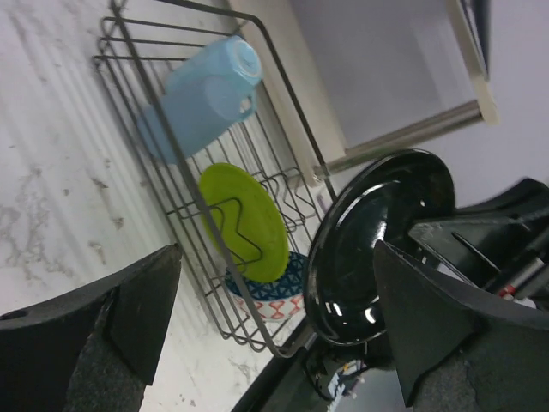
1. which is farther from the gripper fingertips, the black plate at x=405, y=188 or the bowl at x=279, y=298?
bowl
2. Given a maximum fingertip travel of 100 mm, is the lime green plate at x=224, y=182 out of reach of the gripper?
yes
